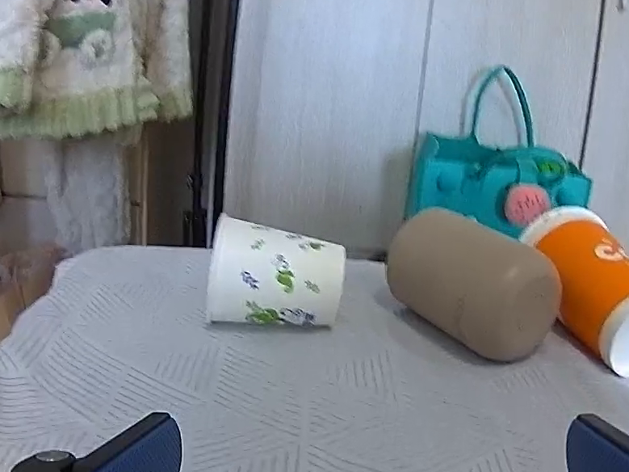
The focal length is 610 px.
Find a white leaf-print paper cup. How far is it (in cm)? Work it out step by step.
Position in the image: (268, 277)
Edges: (210, 267), (341, 286)
Apparent size = √((341 − 210)² + (286 − 267)²) = 132 px
Real size ≈ 7.9 cm
Distance from the camera = focal length × real size / apparent size = 610 × 7.9 / 132 = 36.5 cm
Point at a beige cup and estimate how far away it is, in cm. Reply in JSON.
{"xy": [492, 292], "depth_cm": 34.7}
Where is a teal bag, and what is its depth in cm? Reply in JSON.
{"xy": [461, 174], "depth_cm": 91.5}
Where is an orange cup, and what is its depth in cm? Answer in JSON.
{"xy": [618, 313], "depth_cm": 35.9}
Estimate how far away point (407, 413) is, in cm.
30.5
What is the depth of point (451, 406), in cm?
31.7
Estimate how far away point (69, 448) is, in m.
0.236
